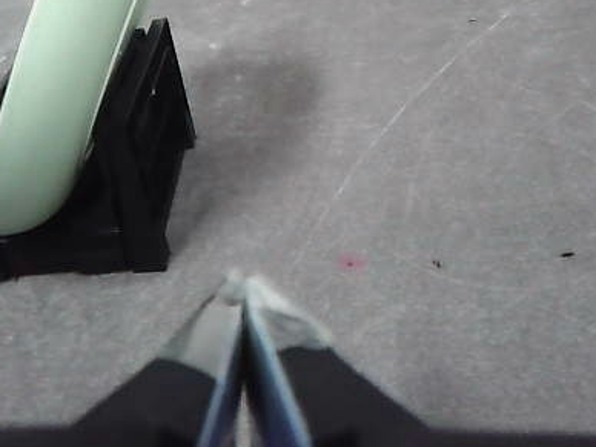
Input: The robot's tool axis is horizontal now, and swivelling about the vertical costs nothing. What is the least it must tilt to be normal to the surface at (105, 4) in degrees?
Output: 5
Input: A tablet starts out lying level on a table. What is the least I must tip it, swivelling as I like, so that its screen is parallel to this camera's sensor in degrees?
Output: 50
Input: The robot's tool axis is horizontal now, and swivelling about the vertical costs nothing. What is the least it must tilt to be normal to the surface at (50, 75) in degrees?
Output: 2
